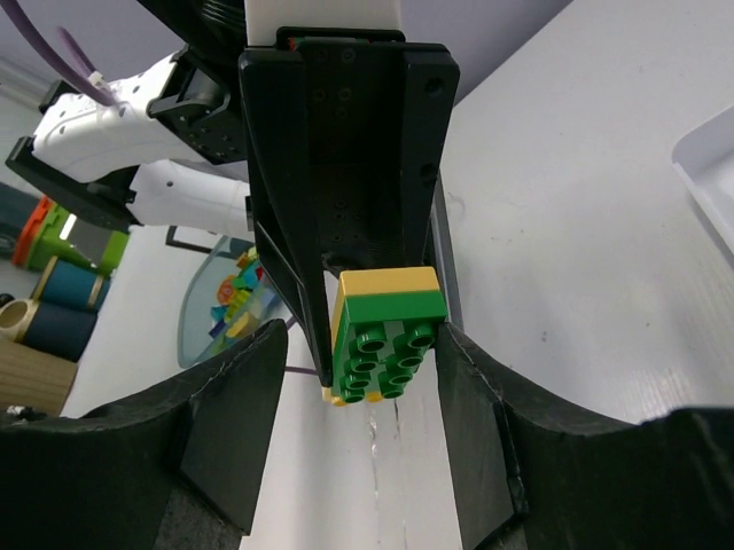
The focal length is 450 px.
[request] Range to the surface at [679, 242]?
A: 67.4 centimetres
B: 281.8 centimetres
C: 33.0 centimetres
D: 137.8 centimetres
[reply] C
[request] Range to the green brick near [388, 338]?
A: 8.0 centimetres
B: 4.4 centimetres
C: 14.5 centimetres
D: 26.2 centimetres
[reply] C
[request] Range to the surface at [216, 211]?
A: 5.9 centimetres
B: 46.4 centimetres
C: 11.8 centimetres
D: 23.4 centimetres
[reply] B
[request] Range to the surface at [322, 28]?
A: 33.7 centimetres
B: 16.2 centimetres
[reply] B
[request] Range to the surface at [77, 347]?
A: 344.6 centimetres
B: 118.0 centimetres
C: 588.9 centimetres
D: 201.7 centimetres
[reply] D
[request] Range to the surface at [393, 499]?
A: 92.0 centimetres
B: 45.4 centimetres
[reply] B
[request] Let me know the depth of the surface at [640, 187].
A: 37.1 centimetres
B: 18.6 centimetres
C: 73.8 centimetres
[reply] A
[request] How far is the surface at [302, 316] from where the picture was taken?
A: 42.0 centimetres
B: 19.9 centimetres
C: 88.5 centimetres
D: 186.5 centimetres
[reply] B
